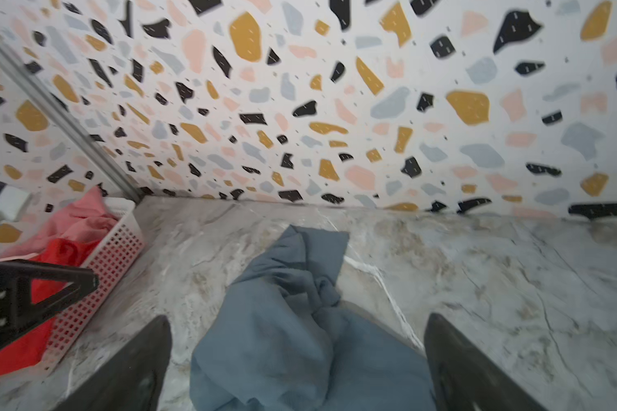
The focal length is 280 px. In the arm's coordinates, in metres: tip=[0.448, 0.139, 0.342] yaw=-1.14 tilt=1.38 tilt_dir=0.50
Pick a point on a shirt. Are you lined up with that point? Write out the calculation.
Shirt: pixel (294, 332)
Going straight down, the gripper lands: below the image
Error right in the image ≈ -0.081 m
Error up in the image ≈ 0.108 m
Image right, in the arm's axes = (cos(yaw), sin(yaw)) = (cos(-1.14), sin(-1.14)) = (0.418, -0.909)
Image up, in the arm's axes = (-sin(yaw), cos(yaw)) = (0.909, 0.418)
Move = error right × image right + error up × image up = -0.081 × (0.418, -0.909) + 0.108 × (0.909, 0.418) = (0.064, 0.119) m
New position = tip + move = (0.448, 0.139) + (0.064, 0.119) = (0.512, 0.258) m
Length of the move = √(0.064² + 0.119²) = 0.135 m
Lined up (within 0.02 m)? 0.135 ≥ 0.02, so no
